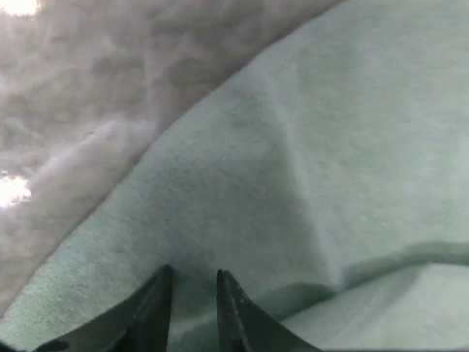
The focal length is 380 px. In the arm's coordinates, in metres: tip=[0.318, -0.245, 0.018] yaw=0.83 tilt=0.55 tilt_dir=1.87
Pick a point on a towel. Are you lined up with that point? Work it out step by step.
Towel: pixel (355, 162)
Going straight down, the gripper lands at: (189, 270)
Gap right in the image ~ 0.068 m
Gap up in the image ~ 0.042 m
Image right, in the arm's axes = (cos(yaw), sin(yaw)) = (cos(0.83), sin(0.83)) = (0.675, 0.738)
Image up, in the arm's axes = (-sin(yaw), cos(yaw)) = (-0.738, 0.675)
Move = gap right * image right + gap up * image up = 0.068 * (0.675, 0.738) + 0.042 * (-0.738, 0.675) = (0.015, 0.079) m
New position = tip + move = (0.318, -0.245) + (0.015, 0.079) = (0.333, -0.166) m
Distance to move = sqrt(0.015**2 + 0.079**2) = 0.080 m
Lined up (within 0.02 m)? 0.080 >= 0.02, so no
